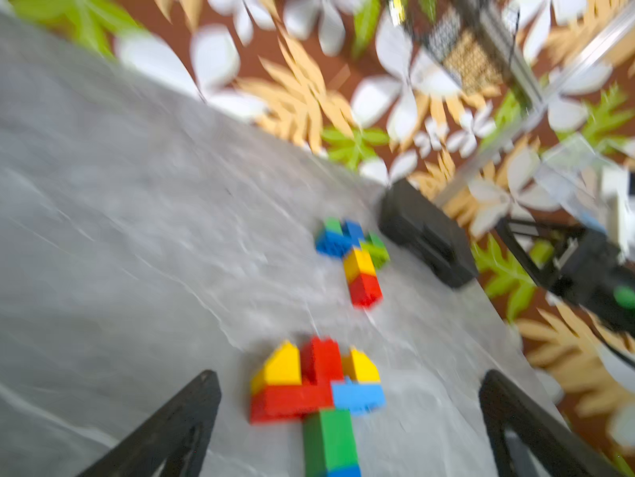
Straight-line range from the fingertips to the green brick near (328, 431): 159mm.
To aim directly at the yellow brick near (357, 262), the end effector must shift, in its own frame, down.
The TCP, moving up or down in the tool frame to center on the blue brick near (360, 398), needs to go 152mm down.
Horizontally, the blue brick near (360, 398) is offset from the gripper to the right.
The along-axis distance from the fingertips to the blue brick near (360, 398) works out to 97mm.
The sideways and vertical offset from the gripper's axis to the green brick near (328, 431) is 17mm left and 144mm down.
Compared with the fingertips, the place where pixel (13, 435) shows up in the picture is lower.
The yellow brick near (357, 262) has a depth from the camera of 390mm.
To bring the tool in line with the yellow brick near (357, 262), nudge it right.
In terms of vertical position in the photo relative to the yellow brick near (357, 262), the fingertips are further down.
